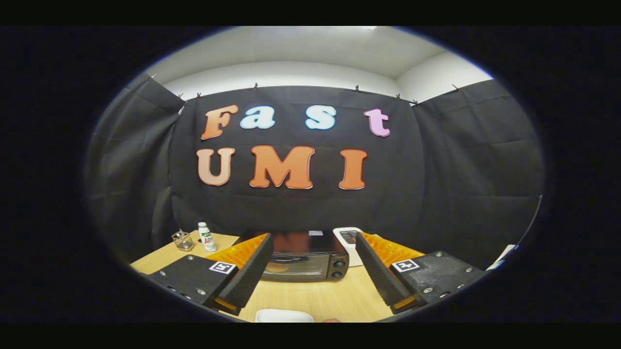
> between the black toaster oven at <305, 261> and the spot at <291, 159> which is further from camera
the spot at <291, 159>
> Would you say the spot at <242, 250> sits under 2 inches away from the camera? Reply YES or NO.
NO
> Next: the small white bottle at <207, 237> or the spot at <346, 161>, which is closer to the camera?
the small white bottle at <207, 237>
